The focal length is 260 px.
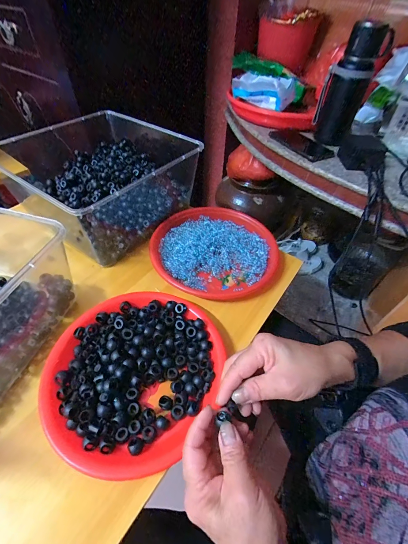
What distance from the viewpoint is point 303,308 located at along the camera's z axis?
95.6 cm

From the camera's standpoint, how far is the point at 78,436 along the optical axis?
29.2 cm

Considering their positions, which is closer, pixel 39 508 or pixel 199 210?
pixel 39 508

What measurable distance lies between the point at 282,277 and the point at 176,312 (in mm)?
213

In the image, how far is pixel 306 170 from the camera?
617mm

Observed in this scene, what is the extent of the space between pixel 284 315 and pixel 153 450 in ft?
2.472

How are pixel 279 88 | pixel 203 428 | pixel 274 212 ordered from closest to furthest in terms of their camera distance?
pixel 203 428 < pixel 279 88 < pixel 274 212

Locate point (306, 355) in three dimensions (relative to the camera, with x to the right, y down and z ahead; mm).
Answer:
(100, 82, 251)

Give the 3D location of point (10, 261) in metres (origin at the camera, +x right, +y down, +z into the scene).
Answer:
(-0.354, -0.019, 0.470)

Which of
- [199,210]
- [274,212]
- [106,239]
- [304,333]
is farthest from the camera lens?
[274,212]

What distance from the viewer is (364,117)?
84.9 cm

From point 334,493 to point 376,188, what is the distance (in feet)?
1.777

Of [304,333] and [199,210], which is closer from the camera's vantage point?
[199,210]

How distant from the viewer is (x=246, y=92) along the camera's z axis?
0.710 metres

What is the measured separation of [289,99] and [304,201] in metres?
0.424

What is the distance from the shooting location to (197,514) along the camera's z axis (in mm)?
210

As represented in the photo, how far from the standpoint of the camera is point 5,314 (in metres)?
0.388

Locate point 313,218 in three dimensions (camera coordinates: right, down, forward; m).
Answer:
(0.486, -0.237, 1.137)

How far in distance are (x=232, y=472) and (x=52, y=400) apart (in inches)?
8.86

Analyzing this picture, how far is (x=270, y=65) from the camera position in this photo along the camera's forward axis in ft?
2.549

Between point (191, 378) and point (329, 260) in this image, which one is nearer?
point (191, 378)

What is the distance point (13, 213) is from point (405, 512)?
48.5 centimetres

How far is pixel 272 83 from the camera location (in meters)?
0.673
